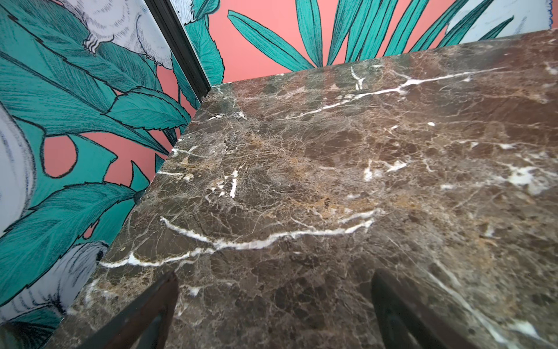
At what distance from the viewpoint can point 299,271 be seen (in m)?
0.160

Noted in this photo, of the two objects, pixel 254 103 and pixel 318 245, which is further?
pixel 254 103

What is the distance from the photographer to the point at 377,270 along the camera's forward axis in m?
0.148

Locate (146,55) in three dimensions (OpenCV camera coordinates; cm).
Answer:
(-22.4, -18.9, 34.8)

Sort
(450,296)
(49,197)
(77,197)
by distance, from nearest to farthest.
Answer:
(450,296) < (49,197) < (77,197)

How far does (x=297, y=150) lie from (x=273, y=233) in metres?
0.103

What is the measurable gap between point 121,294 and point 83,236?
125mm

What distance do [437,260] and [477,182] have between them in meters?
0.081

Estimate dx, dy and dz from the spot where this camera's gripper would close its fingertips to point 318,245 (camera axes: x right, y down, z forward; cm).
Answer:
(4.0, 1.1, 7.5)

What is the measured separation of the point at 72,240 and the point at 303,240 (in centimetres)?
28.4

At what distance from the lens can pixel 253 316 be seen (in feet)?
0.486

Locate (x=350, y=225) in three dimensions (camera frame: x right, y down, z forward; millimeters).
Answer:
(69, 47, 172)

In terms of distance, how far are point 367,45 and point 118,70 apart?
0.421m

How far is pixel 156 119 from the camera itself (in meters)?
0.362

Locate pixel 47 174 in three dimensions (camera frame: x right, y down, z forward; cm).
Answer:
(-25.4, 0.7, 22.0)

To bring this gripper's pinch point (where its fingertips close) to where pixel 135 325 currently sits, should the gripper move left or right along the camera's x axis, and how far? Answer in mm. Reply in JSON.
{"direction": "left", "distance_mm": 46}

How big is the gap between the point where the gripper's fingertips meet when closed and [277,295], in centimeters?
7.3

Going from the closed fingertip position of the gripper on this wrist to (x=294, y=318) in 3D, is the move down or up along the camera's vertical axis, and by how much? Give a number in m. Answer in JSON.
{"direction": "down", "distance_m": 0.051}

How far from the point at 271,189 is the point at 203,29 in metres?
0.353

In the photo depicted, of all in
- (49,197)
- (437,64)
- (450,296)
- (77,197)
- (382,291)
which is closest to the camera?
(382,291)

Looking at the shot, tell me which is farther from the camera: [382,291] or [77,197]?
[77,197]

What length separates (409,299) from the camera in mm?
71

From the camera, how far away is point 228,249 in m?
0.187

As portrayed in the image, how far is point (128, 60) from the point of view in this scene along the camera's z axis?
0.315 meters

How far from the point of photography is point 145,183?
339 mm

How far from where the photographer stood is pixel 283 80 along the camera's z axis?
36.5cm

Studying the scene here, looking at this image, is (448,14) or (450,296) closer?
(450,296)
